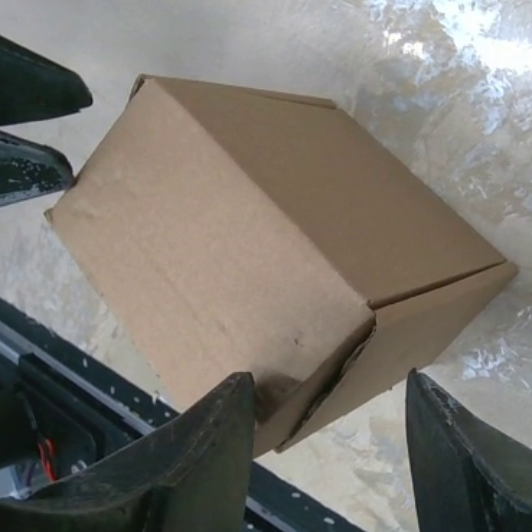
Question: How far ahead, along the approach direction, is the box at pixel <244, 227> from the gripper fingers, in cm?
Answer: 3.5

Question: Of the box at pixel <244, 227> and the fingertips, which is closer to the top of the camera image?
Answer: the box at pixel <244, 227>

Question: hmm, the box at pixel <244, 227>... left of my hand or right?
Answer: left

